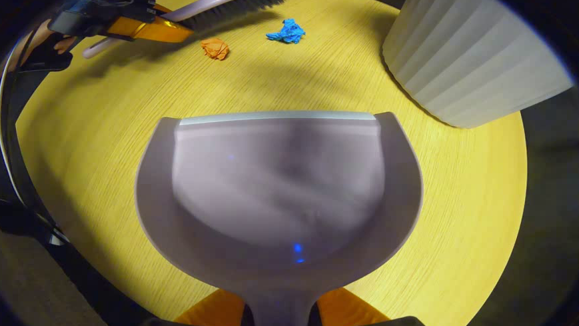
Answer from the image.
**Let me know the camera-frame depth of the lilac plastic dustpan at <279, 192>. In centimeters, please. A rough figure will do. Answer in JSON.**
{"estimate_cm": 16}

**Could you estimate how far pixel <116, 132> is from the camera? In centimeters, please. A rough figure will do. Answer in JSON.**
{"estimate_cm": 19}

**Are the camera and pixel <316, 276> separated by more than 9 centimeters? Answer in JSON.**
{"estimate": true}

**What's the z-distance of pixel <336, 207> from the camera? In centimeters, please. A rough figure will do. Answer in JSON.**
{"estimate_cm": 16}

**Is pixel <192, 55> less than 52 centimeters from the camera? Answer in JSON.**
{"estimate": true}

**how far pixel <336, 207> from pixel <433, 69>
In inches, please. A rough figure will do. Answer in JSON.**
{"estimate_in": 7}

